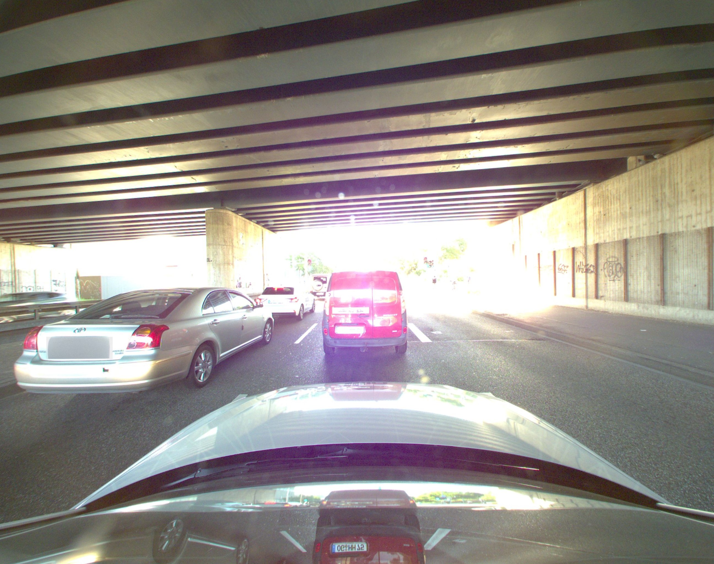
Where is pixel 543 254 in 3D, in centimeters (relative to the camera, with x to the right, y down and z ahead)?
(860, -123, 1266)

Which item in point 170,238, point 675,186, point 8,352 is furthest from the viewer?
point 170,238

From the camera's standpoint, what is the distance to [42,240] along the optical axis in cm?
2098

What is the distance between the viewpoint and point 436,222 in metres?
18.5

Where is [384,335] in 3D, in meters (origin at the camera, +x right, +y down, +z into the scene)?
(0.44, 1.05, 5.19)

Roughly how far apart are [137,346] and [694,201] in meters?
12.0

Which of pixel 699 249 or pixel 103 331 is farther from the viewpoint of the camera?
pixel 699 249

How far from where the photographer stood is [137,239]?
72.2ft

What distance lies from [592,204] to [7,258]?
117 ft

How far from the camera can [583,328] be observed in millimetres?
6933

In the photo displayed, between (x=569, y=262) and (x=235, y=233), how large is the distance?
15107 millimetres

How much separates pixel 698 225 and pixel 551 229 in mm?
5395

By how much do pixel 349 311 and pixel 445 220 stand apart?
49.7 feet

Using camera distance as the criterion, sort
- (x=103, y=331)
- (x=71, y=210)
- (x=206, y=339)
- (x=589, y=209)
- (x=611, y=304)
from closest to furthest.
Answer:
(x=103, y=331) < (x=206, y=339) < (x=611, y=304) < (x=589, y=209) < (x=71, y=210)

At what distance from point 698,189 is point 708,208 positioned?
560 mm

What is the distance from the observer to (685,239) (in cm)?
703

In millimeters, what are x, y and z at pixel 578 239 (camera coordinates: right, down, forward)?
(8560, -1607, 10589)

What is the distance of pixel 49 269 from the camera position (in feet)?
72.4

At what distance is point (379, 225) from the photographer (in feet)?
62.4

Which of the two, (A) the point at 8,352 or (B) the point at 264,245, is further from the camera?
(B) the point at 264,245

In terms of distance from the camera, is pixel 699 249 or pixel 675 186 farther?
pixel 675 186

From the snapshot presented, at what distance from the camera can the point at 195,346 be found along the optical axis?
371 centimetres

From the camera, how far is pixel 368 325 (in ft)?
17.1
